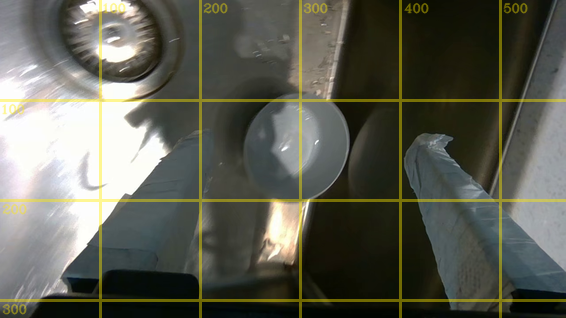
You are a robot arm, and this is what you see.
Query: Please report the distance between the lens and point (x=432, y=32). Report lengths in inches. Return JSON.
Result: {"answer_in": 9.9}
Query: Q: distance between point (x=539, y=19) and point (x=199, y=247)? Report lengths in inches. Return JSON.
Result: {"answer_in": 14.7}
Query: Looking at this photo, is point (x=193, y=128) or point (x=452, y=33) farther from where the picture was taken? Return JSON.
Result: {"answer": "point (x=193, y=128)"}
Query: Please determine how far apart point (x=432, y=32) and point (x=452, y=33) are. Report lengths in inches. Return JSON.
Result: {"answer_in": 0.8}
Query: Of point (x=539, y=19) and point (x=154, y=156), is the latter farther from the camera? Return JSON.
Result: {"answer": true}
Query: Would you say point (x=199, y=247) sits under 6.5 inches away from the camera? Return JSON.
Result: {"answer": false}
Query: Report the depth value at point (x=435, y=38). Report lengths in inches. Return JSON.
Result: {"answer_in": 9.8}
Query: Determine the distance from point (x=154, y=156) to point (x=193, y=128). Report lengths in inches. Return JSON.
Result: {"answer_in": 1.9}
